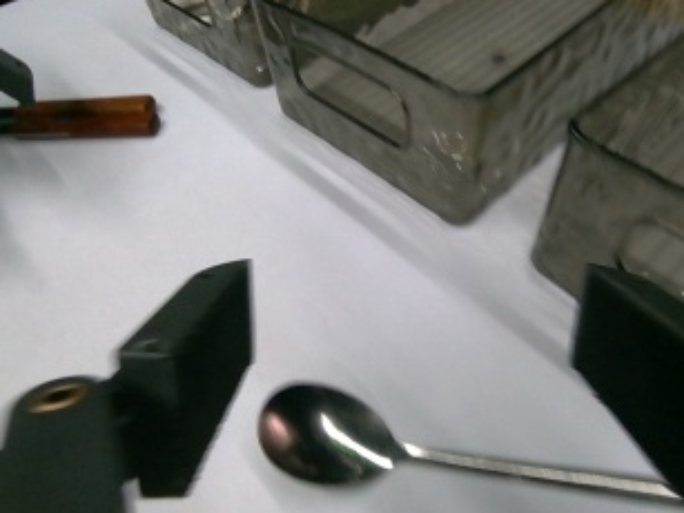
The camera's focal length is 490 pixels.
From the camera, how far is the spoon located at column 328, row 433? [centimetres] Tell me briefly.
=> About 17.3 cm.
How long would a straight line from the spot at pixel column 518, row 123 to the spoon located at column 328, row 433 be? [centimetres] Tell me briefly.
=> Roughly 15.1 cm in a straight line.
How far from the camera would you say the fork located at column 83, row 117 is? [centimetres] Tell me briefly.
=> 31.9 cm.
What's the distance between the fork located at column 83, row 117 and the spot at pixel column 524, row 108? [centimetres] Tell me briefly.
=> 27.2 cm or so.
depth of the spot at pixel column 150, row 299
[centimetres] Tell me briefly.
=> It's about 23.7 cm away.
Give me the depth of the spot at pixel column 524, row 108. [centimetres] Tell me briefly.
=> 20.4 cm or so.
